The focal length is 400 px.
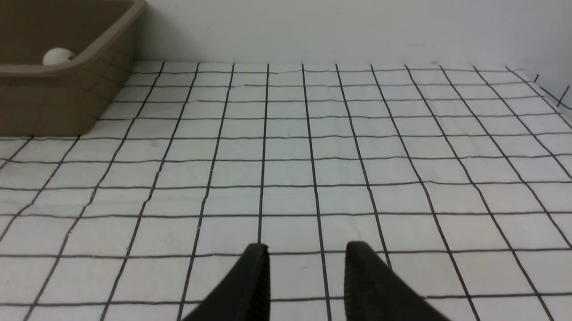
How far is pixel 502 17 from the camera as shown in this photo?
0.53 meters

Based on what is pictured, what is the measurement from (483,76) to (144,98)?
1.444 feet

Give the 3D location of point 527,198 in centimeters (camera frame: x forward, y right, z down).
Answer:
(35.3, 20.2, 2.7)

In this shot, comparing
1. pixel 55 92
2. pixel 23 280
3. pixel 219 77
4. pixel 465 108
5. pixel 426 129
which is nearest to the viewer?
pixel 23 280

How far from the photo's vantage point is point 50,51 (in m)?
0.50

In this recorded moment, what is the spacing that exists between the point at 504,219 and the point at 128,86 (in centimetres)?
44.3

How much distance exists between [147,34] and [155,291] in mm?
394

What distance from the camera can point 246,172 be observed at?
37.7 centimetres

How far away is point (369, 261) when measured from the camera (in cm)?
10.0

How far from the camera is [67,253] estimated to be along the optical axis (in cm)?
29.7

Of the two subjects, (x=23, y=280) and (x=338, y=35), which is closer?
(x=23, y=280)

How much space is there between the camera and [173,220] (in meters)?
0.33

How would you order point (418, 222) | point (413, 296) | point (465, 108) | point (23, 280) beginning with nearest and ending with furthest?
point (413, 296) < point (23, 280) < point (418, 222) < point (465, 108)

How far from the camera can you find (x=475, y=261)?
0.980ft

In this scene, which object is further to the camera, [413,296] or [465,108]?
[465,108]

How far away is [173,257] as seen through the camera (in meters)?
0.29

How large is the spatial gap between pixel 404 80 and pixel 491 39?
0.452 ft

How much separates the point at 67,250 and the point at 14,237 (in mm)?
46

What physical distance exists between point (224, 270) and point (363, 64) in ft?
1.27

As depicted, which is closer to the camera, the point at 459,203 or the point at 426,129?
the point at 459,203

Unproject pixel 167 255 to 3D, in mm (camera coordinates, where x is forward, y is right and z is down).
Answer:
(297, -93, 64)

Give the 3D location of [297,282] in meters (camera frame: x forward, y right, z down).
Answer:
(0.280, 0.002, 0.080)

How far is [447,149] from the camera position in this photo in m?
0.41
